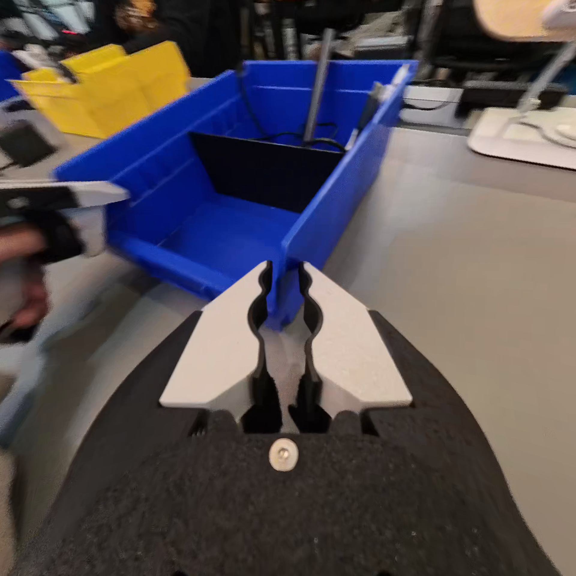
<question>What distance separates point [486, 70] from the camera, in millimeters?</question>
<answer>About 1168 mm.</answer>
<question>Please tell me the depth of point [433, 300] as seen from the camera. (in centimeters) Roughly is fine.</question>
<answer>About 20 cm.</answer>
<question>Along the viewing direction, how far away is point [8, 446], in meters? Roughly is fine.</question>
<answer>About 0.17 m.</answer>
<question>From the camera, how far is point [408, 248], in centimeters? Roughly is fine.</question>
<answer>About 24 cm.</answer>
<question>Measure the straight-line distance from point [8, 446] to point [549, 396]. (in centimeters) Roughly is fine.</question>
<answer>About 37 cm.</answer>
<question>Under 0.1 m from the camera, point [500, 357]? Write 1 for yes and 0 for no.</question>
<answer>0</answer>
